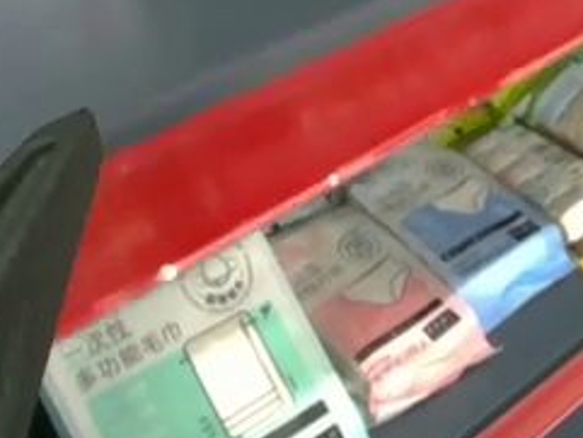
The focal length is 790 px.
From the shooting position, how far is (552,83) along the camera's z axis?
795 millimetres

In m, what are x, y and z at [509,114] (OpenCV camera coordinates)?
(0.232, -0.110, 0.812)

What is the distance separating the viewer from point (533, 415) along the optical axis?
2.102 ft

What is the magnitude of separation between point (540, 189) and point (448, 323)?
6.78 inches

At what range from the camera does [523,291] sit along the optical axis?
66.5 cm

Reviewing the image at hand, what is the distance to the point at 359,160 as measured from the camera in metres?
0.263

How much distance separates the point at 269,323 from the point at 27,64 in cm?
35.6

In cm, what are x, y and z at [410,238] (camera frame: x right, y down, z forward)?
(10.5, 1.7, 68.2)

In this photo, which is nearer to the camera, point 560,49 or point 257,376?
point 560,49

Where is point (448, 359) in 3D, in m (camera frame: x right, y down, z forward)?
(0.126, 0.111, 0.622)

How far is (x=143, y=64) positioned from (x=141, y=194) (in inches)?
1.73

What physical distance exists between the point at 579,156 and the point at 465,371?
26.4cm

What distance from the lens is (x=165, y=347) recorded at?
556mm

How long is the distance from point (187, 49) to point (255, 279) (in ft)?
1.150

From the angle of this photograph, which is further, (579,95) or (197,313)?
(579,95)

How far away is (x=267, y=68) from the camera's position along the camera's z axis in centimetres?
24.2

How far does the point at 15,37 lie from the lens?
0.262 m

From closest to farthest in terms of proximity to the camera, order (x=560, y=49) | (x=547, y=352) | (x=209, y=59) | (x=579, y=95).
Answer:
(x=209, y=59) < (x=560, y=49) < (x=547, y=352) < (x=579, y=95)

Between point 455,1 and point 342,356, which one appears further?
point 342,356

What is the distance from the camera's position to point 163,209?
0.765 feet

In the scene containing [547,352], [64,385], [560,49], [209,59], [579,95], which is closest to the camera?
[209,59]

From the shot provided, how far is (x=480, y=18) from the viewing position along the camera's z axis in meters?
0.275

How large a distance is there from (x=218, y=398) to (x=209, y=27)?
354mm
